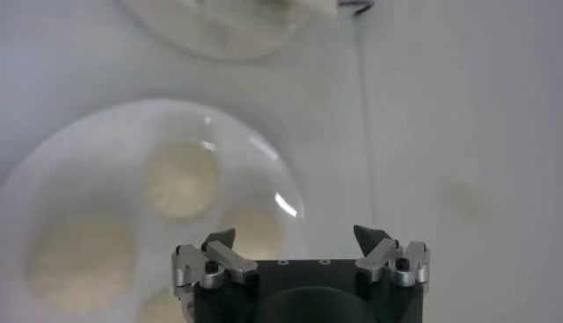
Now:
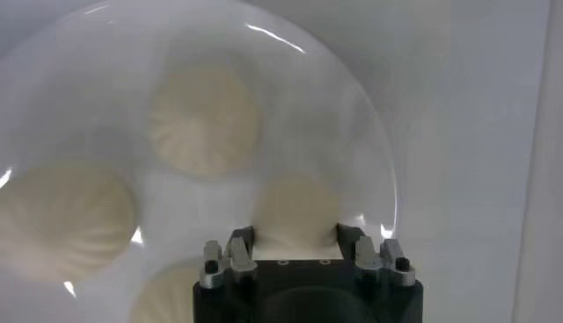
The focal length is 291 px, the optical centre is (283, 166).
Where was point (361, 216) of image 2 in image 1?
[286, 232]
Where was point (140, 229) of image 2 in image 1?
[137, 263]
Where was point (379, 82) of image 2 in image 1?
[285, 147]
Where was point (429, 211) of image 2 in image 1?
[325, 225]
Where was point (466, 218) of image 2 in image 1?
[346, 227]
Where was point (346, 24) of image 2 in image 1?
[261, 113]
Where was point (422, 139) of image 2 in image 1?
[314, 180]
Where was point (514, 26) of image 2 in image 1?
[350, 113]
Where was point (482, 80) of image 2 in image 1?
[340, 142]
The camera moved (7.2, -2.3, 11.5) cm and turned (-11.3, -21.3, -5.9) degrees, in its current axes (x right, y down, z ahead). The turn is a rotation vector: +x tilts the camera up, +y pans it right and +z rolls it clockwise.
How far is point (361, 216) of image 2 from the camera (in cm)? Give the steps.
Same point in image 1: (286, 232)
Lens distortion: small
Corrected for the turn = (286, 232) rotated by (11.3, 21.3, 5.9) degrees = (394, 181)
Disparity in y = 181 − 216 = -35 px
Pixels from centre = 181 − 166 = 15 px
Depth = (focal length × move down − pixels from centre × move ahead) / disparity = (291 × (-2.3) − 15 × 11.5) / (-35) = (-669.3 − 172.5) / (-35) = -841.8 / (-35) = 24.1 cm
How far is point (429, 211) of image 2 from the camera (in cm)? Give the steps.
Same point in image 1: (325, 225)
Lens distortion: small
Corrected for the turn = (325, 225) rotated by (11.3, 21.3, 5.9) degrees = (441, 181)
Disparity in y = 181 − 211 = -30 px
Pixels from centre = 181 − 166 = 15 px
Depth = (focal length × move down − pixels from centre × move ahead) / disparity = (291 × (-2.3) − 15 × 11.5) / (-30) = (-669.3 − 172.5) / (-30) = -841.8 / (-30) = 28.1 cm
